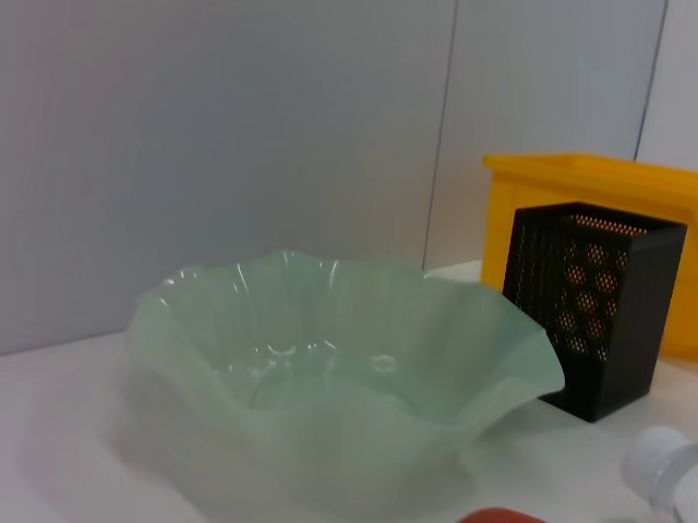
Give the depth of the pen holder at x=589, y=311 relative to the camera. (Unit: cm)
Roughly 36.9 centimetres.

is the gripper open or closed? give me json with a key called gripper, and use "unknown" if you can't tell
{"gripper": "unknown"}

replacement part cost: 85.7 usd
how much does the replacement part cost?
85.7 usd

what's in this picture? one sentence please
a pale green bowl with a wavy rim sits on a white surface, with a black mesh holder and a yellow bin behind it to the right, and bits of a red object and a clear item with a white cap at the bottom edge.

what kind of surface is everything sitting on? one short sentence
it's all on a plain white surface in front of a grey panelled wall.

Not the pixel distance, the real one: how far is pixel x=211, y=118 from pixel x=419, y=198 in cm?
Roughly 23.0 centimetres.

